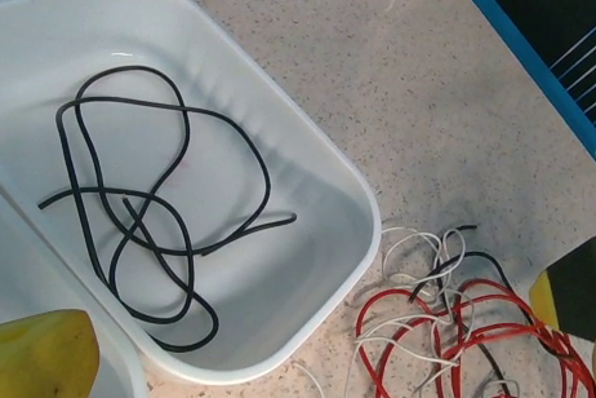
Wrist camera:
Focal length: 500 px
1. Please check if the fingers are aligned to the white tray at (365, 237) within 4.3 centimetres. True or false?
false
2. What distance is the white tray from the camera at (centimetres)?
30.0
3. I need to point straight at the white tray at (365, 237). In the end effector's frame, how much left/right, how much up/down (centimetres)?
right by 1.3, then down by 10.6
